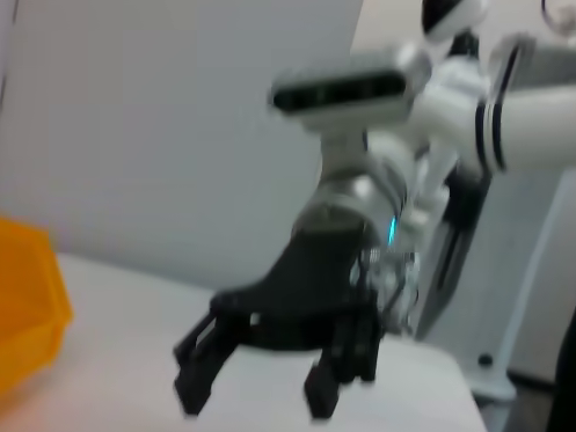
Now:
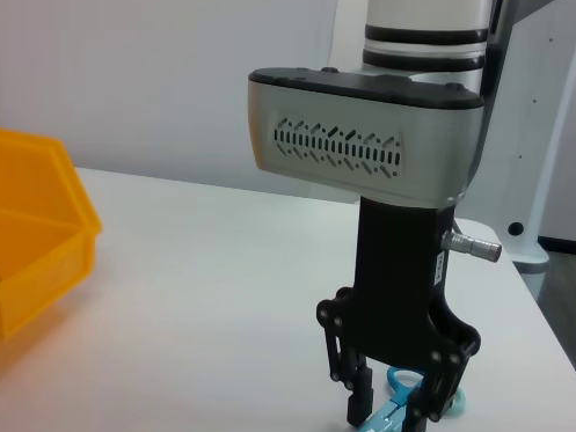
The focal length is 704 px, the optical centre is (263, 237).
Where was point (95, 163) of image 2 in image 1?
[78, 252]
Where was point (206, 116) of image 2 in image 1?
[191, 219]
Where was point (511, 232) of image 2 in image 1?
[481, 363]
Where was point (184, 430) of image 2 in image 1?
out of view
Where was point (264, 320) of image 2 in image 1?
[217, 424]
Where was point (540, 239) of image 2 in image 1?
[509, 374]
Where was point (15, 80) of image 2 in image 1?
[14, 166]
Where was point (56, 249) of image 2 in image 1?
[24, 333]
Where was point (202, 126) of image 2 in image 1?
[185, 228]
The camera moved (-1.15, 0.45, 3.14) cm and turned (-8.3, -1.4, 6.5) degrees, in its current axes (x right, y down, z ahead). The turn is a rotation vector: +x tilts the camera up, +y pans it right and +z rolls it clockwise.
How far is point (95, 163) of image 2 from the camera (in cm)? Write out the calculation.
Match in image 1: (78, 252)
Lens distortion: small
Corrected for the turn = (78, 252) rotated by (8.3, 1.4, -6.5) degrees = (92, 170)
Parallax in y = 170 - 163 = 7 px, too small to triangulate
Depth by eye: about 89.0 cm
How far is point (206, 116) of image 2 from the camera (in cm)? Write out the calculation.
Match in image 1: (191, 219)
Lens distortion: small
Corrected for the turn = (191, 219) rotated by (8.3, 1.4, -6.5) degrees = (200, 124)
Parallax in y = 124 - 116 = 8 px, too small to triangulate
Depth by eye: about 86.0 cm
